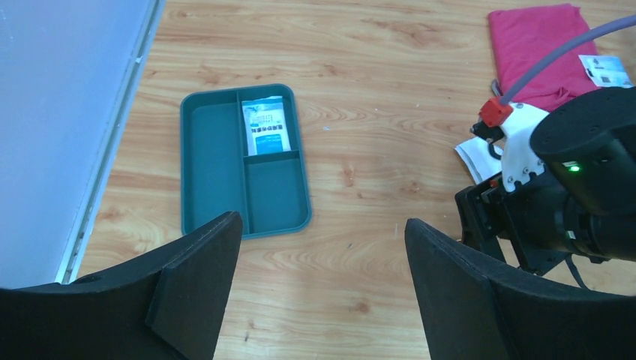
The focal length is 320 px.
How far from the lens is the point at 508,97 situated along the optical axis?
281 millimetres

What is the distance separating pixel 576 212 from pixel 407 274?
207 mm

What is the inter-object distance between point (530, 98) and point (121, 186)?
58.3 centimetres

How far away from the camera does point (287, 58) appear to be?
1.677 ft

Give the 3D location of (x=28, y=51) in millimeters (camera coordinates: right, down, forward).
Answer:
(-327, -146, 355)

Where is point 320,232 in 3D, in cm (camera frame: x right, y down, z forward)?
(-0.4, 6.2, 41.6)

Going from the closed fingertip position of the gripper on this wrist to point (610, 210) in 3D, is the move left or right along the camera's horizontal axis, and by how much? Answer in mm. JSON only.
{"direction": "right", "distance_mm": 176}

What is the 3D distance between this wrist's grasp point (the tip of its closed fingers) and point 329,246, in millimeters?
268

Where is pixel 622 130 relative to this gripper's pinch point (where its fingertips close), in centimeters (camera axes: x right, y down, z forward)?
(15.8, -4.6, 1.9)

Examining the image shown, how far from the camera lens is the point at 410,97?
496 millimetres

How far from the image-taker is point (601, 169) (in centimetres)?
18.2

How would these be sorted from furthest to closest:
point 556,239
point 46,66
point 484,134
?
point 46,66 → point 484,134 → point 556,239

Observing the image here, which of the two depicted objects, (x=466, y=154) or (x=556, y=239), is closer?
(x=556, y=239)

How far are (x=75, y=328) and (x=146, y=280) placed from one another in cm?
2.0

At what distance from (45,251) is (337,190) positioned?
14.80 inches

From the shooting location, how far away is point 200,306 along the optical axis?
102 mm

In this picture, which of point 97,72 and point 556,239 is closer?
point 556,239

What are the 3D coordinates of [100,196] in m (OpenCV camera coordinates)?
(-0.292, 0.017, 0.420)

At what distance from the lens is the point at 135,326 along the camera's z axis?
68mm

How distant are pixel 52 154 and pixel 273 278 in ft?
1.029

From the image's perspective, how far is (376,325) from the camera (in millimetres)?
379

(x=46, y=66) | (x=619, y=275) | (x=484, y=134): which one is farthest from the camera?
(x=619, y=275)

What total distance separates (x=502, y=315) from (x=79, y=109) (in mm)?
533

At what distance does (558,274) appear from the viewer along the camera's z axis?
0.408m

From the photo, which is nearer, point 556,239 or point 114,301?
point 114,301

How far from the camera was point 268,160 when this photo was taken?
44.3 cm

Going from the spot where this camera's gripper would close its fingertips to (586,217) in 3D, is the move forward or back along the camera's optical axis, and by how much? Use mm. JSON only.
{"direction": "forward", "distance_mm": 79}
